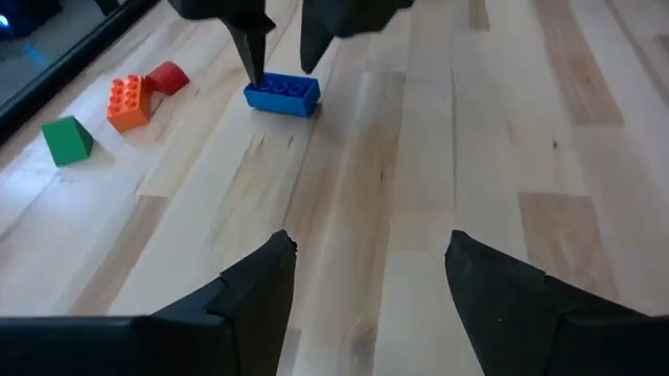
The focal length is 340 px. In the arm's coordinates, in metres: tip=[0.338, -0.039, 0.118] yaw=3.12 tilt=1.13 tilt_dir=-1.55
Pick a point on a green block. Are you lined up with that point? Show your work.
Green block: at (66, 138)
Spot straight below the gripper: (375, 359)
Offset right in the picture: about -0.271 m
Offset up in the picture: about 0.191 m
Picture right, in the arm's axes = (cos(yaw), sin(yaw)) = (cos(3.12), sin(3.12)) = (-1.000, 0.022)
Picture up, in the arm's axes = (-sin(yaw), cos(yaw)) = (-0.022, -1.000)
Move = offset right * picture right + offset up * picture up = -0.271 * (-1.000, 0.022) + 0.191 * (-0.022, -1.000) = (0.267, -0.197) m
New position = tip + move = (0.338, -0.039) + (0.267, -0.197) = (0.605, -0.236) m
Length of the move = sqrt(0.267^2 + (-0.197)^2) = 0.332 m
Lined up (within 0.02 m)? 0.332 >= 0.02, so no
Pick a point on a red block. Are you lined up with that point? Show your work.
Red block: at (168, 75)
Spot straight below the gripper: (375, 359)
Offset right in the picture: about -0.199 m
Offset up in the picture: about 0.281 m
Picture right, in the arm's axes = (cos(yaw), sin(yaw)) = (cos(3.12), sin(3.12)) = (-1.000, 0.022)
Picture up, in the arm's axes = (-sin(yaw), cos(yaw)) = (-0.022, -1.000)
Move = offset right * picture right + offset up * picture up = -0.199 * (-1.000, 0.022) + 0.281 * (-0.022, -1.000) = (0.193, -0.285) m
New position = tip + move = (0.338, -0.039) + (0.193, -0.285) = (0.531, -0.324) m
Length of the move = sqrt(0.193^2 + (-0.285)^2) = 0.344 m
Lined up (within 0.02 m)? 0.344 >= 0.02, so no
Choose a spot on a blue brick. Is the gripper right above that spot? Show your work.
Blue brick: at (283, 95)
Spot straight below the gripper: (375, 359)
Offset right in the picture: about -0.065 m
Offset up in the picture: about 0.213 m
Picture right, in the arm's axes = (cos(yaw), sin(yaw)) = (cos(3.12), sin(3.12)) = (-1.000, 0.022)
Picture up, in the arm's axes = (-sin(yaw), cos(yaw)) = (-0.022, -1.000)
Move = offset right * picture right + offset up * picture up = -0.065 * (-1.000, 0.022) + 0.213 * (-0.022, -1.000) = (0.060, -0.214) m
New position = tip + move = (0.338, -0.039) + (0.060, -0.214) = (0.398, -0.253) m
Length of the move = sqrt(0.060^2 + (-0.214)^2) = 0.222 m
Lined up (within 0.02 m)? 0.222 >= 0.02, so no
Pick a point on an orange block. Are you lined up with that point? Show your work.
Orange block: at (129, 100)
Spot straight below the gripper: (375, 359)
Offset right in the picture: about -0.222 m
Offset up in the picture: about 0.231 m
Picture right, in the arm's axes = (cos(yaw), sin(yaw)) = (cos(3.12), sin(3.12)) = (-1.000, 0.022)
Picture up, in the arm's axes = (-sin(yaw), cos(yaw)) = (-0.022, -1.000)
Move = offset right * picture right + offset up * picture up = -0.222 * (-1.000, 0.022) + 0.231 * (-0.022, -1.000) = (0.217, -0.236) m
New position = tip + move = (0.338, -0.039) + (0.217, -0.236) = (0.555, -0.275) m
Length of the move = sqrt(0.217^2 + (-0.236)^2) = 0.321 m
Lined up (within 0.02 m)? 0.321 >= 0.02, so no
